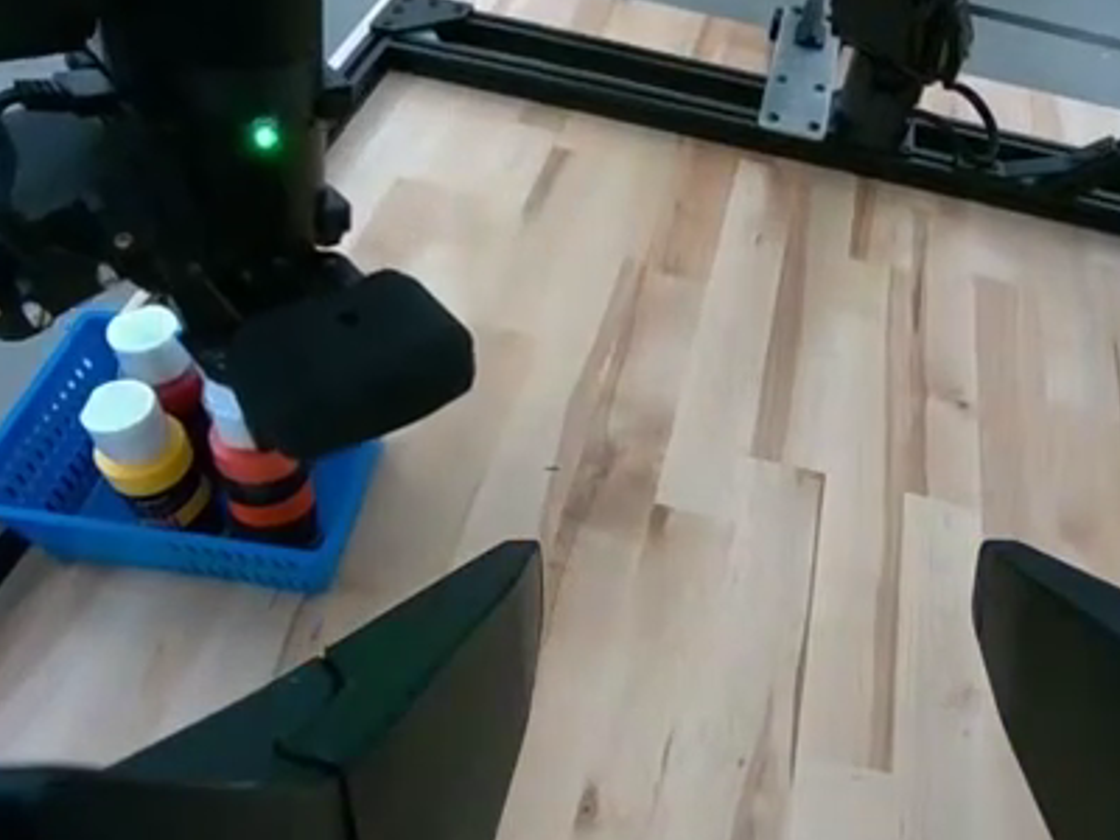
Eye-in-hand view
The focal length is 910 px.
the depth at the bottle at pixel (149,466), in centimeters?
35.8
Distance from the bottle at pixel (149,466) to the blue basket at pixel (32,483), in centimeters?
8.5
